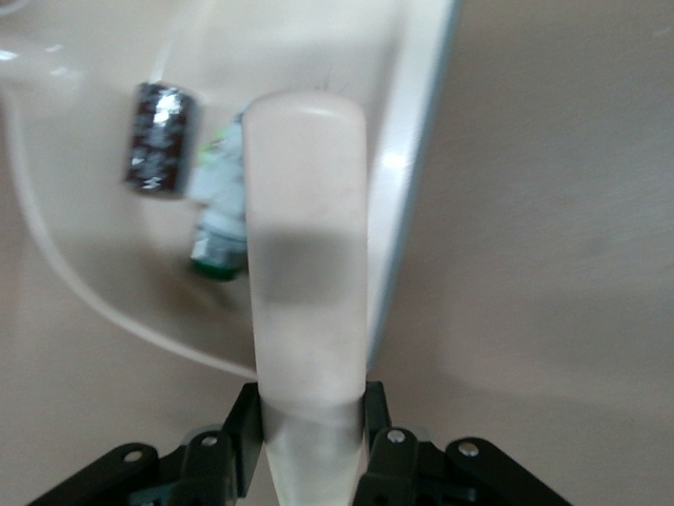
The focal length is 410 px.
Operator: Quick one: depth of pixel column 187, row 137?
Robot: The camera is 22.3 cm from pixel column 187, row 137.
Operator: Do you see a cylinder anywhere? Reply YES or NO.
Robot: YES
